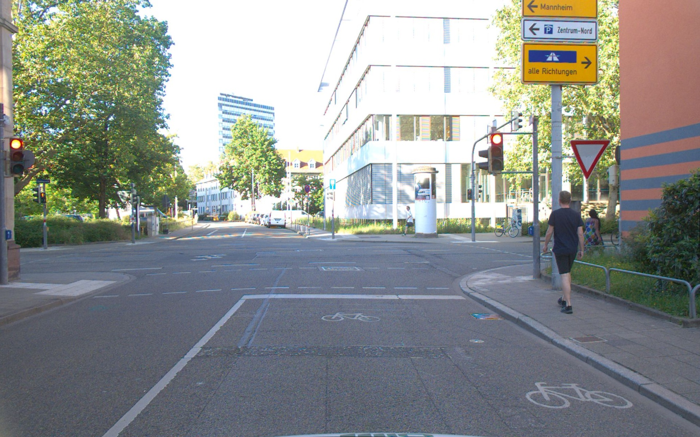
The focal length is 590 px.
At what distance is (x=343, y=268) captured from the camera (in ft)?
54.4

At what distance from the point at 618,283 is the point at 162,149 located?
42153 mm

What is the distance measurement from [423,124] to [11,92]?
119ft

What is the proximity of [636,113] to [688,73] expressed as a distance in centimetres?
222

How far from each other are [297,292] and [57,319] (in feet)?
14.0

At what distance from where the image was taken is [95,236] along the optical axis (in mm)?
34713

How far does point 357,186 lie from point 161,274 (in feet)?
132

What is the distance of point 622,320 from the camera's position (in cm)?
823

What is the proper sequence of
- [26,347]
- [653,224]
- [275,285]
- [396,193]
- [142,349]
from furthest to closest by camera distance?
[396,193]
[275,285]
[653,224]
[26,347]
[142,349]

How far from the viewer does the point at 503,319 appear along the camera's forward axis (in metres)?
9.13

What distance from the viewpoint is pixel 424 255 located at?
21.5m

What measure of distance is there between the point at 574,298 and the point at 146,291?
8759 millimetres

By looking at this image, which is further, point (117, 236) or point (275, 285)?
point (117, 236)

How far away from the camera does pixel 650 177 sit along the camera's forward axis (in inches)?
632

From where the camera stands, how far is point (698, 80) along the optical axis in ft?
46.5

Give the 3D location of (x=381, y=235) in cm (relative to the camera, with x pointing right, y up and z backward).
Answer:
(171, -128, -3898)

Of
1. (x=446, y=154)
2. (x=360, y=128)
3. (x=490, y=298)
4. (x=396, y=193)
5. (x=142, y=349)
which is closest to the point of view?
(x=142, y=349)

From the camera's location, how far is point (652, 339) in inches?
278

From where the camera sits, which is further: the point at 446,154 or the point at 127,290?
the point at 446,154

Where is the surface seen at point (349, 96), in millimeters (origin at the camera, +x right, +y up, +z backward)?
(-619, 11465, -59810)

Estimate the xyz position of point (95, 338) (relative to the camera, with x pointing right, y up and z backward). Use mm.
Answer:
(-3478, -1581, -7865)

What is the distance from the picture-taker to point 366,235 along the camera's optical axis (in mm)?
39633

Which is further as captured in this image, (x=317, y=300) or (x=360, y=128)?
(x=360, y=128)
